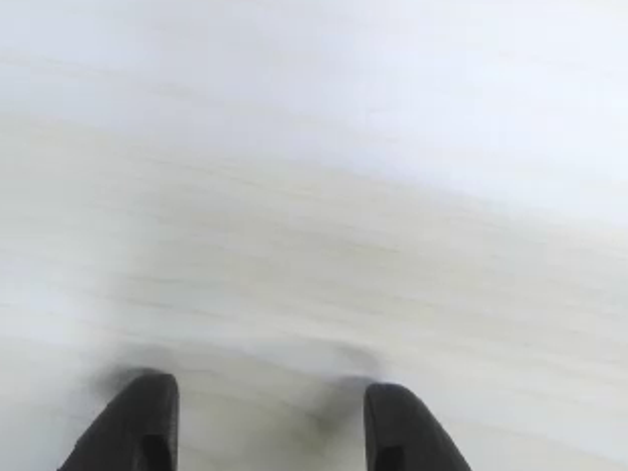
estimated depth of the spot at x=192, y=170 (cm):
12.1
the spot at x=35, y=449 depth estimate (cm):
12.1
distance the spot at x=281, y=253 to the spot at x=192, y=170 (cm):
2.2
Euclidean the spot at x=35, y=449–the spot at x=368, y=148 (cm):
7.9
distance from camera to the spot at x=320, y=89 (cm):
12.4
